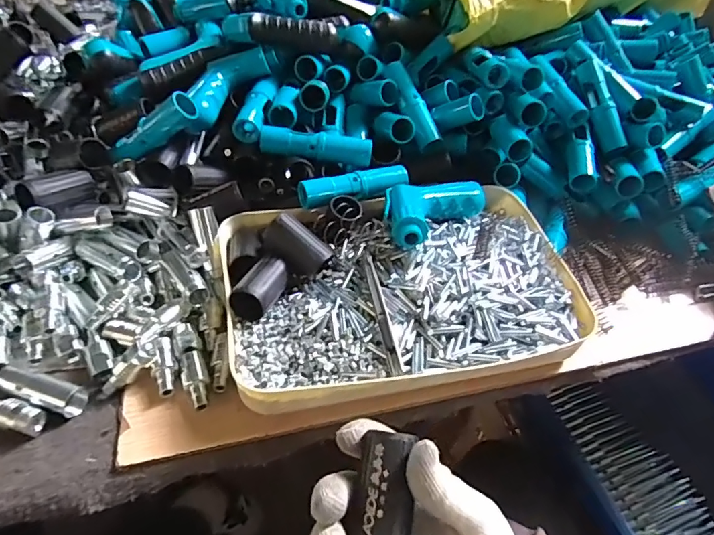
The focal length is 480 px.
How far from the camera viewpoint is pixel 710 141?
0.646 m

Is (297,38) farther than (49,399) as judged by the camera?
Yes

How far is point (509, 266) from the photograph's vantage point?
1.490 ft

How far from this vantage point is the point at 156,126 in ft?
1.675

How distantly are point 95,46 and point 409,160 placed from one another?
387 millimetres

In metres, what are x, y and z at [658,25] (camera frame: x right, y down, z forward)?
(0.485, -0.389, 0.745)

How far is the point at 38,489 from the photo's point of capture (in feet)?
1.172

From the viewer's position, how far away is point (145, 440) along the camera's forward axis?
38.1 cm

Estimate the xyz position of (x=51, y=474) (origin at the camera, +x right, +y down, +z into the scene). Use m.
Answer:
(-0.223, 0.152, 0.365)

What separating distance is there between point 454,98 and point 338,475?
46.6cm

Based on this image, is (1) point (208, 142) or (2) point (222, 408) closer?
(2) point (222, 408)

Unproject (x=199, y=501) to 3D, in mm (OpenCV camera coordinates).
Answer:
(-247, 371, 777)

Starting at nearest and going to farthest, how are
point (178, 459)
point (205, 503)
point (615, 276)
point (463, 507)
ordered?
point (463, 507)
point (178, 459)
point (615, 276)
point (205, 503)

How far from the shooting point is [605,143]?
584mm

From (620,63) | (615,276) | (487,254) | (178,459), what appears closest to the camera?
(178,459)

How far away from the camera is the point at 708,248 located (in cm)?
53.6

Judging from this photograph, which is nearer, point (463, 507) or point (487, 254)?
point (463, 507)

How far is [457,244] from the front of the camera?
471 millimetres

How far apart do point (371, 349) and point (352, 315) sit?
0.039 m

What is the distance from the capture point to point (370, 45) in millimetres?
586

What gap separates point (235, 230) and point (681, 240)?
20.33 inches

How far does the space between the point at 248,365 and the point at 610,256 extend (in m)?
0.423

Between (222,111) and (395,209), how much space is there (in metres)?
0.248
